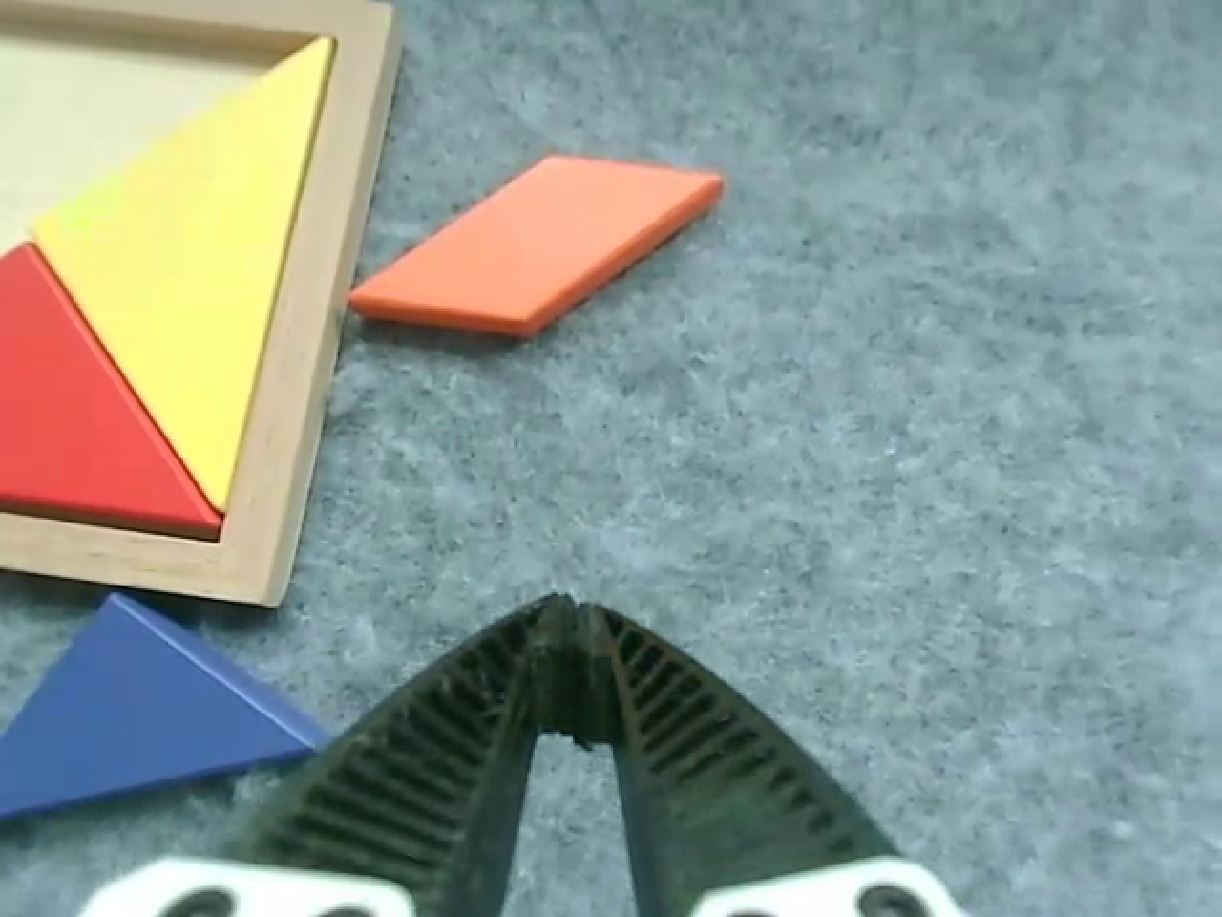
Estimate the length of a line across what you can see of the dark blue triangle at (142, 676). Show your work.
Actual size ≈ 3.2 cm
Opposite edges: (125, 595), (165, 782)
Size in pixels = √((165 − 125)² + (782 − 595)²) = 191 px
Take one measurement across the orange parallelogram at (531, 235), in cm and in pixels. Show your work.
Actual size ≈ 2.7 cm
Opposite edges: (499, 189), (577, 302)
Size in pixels = √((577 − 499)² + (302 − 189)²) = 137 px
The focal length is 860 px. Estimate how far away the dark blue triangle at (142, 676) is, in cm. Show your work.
Depth = focal length × actual size ÷ size in pixels = 860 × 3.2 ÷ 191 = 14.4 cm
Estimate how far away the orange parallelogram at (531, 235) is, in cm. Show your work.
Depth = focal length × actual size ÷ size in pixels = 860 × 2.7 ÷ 137 = 16.9 cm
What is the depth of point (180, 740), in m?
0.144
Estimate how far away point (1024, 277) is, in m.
0.171
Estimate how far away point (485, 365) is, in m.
0.167
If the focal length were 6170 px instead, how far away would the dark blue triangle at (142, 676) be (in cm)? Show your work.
Depth = focal length × actual size ÷ size in pixels = 6170 × 3.2 ÷ 191 = 103.4 cm
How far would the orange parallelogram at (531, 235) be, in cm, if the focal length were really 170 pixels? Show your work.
Depth = focal length × actual size ÷ size in pixels = 170 × 2.7 ÷ 137 = 3.4 cm
